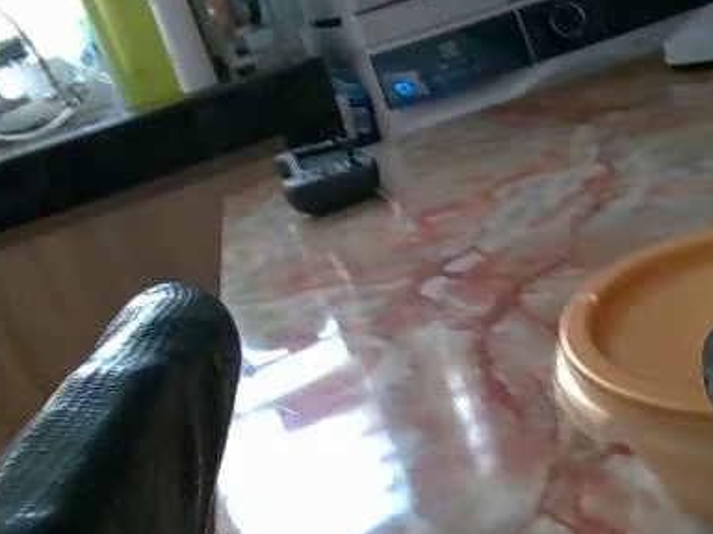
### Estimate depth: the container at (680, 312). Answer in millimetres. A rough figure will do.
261

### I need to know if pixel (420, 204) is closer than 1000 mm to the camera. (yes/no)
yes

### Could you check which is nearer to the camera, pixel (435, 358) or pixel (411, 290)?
pixel (435, 358)

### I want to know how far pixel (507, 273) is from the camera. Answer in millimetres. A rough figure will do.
457

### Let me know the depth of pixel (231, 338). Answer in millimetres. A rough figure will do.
104

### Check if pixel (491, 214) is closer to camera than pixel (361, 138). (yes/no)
yes

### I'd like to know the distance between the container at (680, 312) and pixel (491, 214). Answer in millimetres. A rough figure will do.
310

